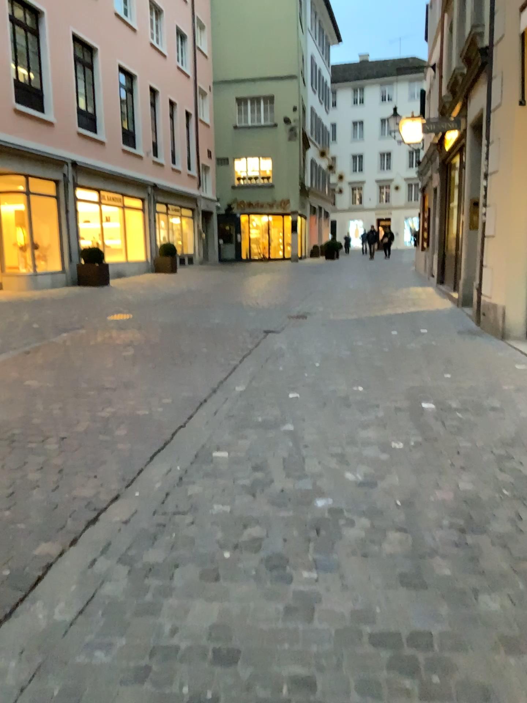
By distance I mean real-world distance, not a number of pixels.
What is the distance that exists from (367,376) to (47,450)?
2.50 m

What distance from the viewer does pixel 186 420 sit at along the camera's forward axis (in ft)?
13.0

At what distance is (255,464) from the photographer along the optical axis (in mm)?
3221

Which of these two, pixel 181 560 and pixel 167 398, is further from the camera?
pixel 167 398

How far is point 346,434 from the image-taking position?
11.9ft

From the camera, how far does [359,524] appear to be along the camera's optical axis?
2.52 meters

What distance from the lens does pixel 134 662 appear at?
1.75 metres

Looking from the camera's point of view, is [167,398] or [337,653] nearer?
[337,653]

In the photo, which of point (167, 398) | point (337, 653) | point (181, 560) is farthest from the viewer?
point (167, 398)

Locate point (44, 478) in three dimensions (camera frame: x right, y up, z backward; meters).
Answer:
(-1.15, -0.71, -3.08)

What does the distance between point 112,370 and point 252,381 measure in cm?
117

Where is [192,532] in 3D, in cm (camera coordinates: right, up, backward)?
(-30, -81, -251)

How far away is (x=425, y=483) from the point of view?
291 centimetres

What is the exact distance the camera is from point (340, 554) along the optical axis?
7.50ft

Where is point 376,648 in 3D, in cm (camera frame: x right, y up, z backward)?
(34, -92, -176)

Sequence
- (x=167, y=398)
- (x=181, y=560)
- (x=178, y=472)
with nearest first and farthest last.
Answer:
(x=181, y=560) → (x=178, y=472) → (x=167, y=398)

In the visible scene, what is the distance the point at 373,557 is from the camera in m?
2.26

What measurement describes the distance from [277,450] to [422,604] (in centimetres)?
154

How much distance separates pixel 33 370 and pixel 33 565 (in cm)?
271

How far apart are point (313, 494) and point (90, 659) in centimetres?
132

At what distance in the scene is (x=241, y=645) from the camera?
5.90 feet

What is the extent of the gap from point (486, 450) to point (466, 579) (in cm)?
132
